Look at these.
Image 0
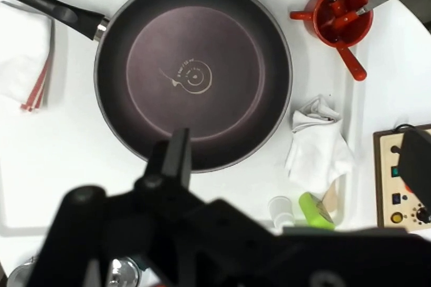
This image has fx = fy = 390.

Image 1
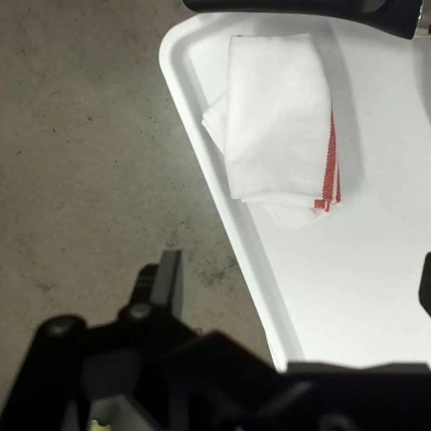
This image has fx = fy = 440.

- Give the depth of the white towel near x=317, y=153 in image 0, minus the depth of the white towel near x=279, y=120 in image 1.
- 26.9 cm
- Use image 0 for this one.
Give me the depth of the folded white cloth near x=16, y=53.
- roughly 58.2 cm
